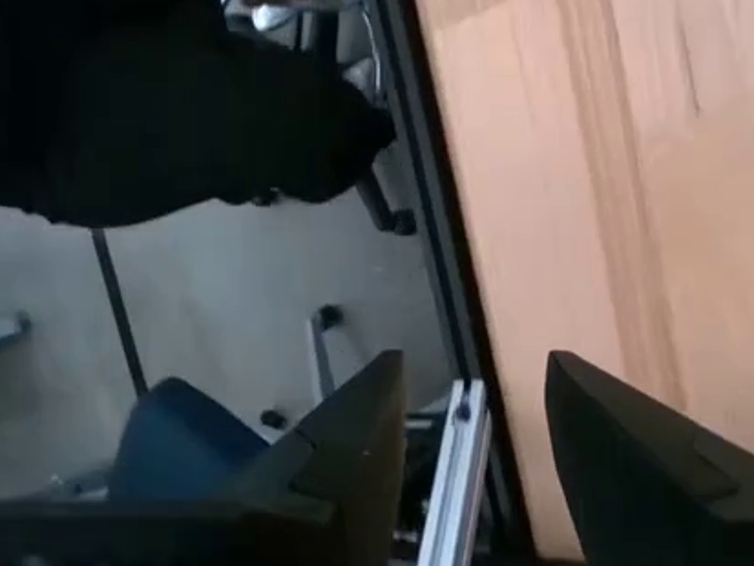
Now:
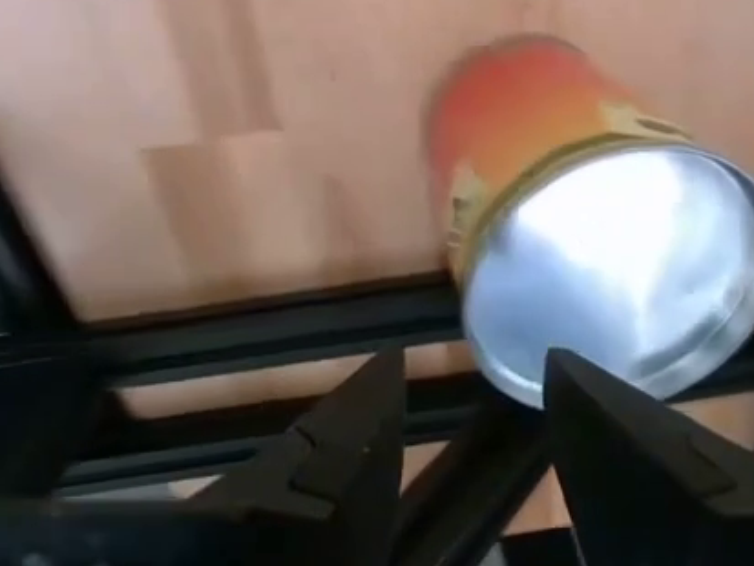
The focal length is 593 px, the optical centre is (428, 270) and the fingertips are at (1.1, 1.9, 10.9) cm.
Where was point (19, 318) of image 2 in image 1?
[501, 539]
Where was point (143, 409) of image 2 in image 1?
out of view
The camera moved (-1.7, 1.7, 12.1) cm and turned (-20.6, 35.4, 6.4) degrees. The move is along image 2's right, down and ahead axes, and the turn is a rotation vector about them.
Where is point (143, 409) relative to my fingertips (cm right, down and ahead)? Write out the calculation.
Same point in image 1: out of view, so can't triangulate
Depth by eye ≈ 22.6 cm
Right of the camera = (x - centre x) * depth / focal length = (143 - 428) * 22.6 / 593 = -10.9 cm
Down from the camera = (y - centre y) * depth / focal length = (409 - 270) * 22.6 / 593 = 5.3 cm
From the fingertips = (right, down, depth) - fingertips = (-10.9, 5.3, 22.6) - (1.1, 1.9, 10.9) = (-12.0, 3.4, 11.7) cm
Would the fingertips close on that exact spot? no
